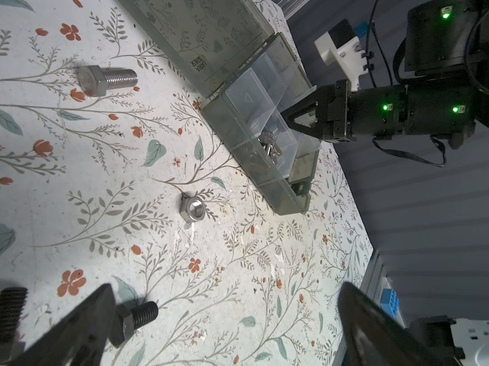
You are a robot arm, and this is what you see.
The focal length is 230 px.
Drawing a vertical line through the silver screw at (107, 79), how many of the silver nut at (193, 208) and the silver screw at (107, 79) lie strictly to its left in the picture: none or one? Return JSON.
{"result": "none"}

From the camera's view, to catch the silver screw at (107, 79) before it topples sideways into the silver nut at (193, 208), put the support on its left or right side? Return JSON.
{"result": "right"}

